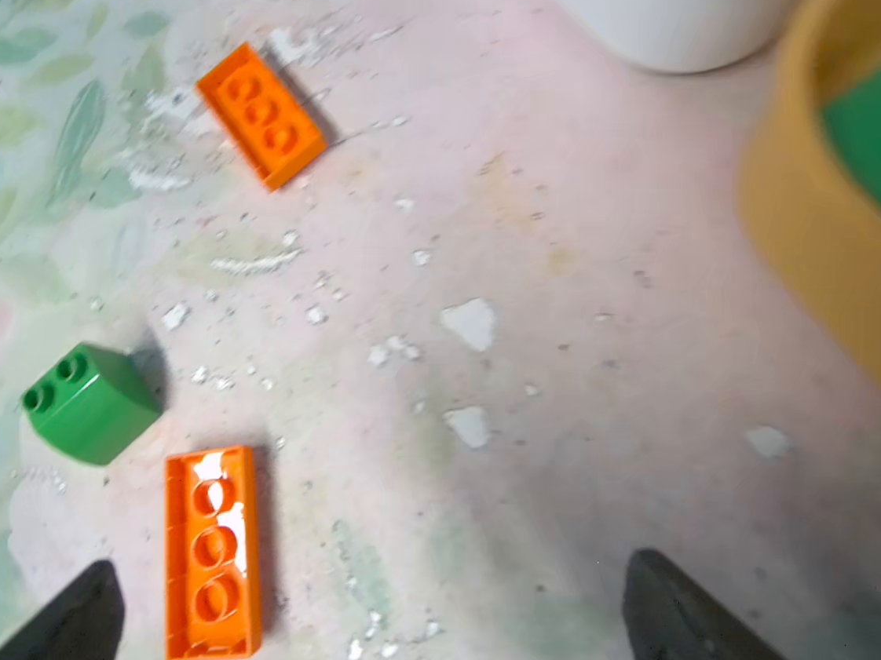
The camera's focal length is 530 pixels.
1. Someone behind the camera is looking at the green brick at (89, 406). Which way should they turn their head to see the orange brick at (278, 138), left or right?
right
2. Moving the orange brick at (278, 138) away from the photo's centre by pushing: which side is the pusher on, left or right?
right
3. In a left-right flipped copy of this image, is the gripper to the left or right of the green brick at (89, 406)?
left
